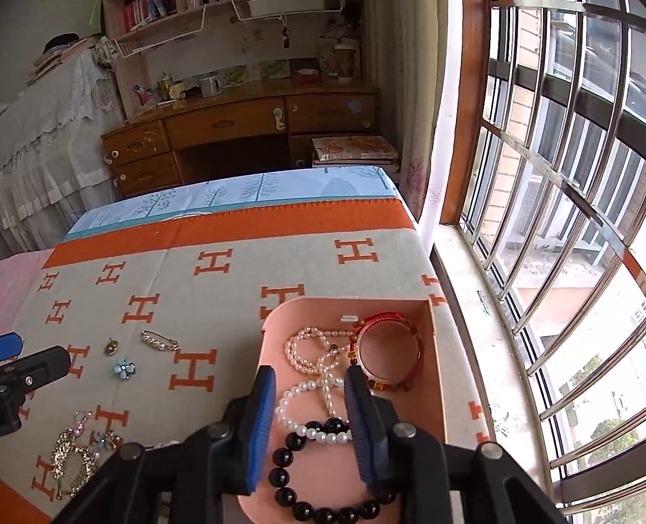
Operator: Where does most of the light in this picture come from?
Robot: Daylight from the window on the right
Operator: Roughly how far is the pink tray @ <430, 351> from the spot at <210, 54> in the actual scene? Answer in centimeters.
Robot: 169.3 cm or so.
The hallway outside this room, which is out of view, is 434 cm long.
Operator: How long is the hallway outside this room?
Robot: The hallway is 434 cm long.
Operator: Depth estimate for the pink tray @ <430, 351>, please. Answer in centimeters.
Robot: 20.6 cm, roughly.
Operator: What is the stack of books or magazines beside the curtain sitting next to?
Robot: The wooden desk
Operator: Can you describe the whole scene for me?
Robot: A black gripper with blue-tipped fingers reaches over a cloth patterned with orange H shapes, where a pink tray holds bead strands and a red bangle. More small pieces of jewellery lie on the cloth to the left. Behind are a wooden desk with drawers and shelves, and a barred window on the right looks outside.
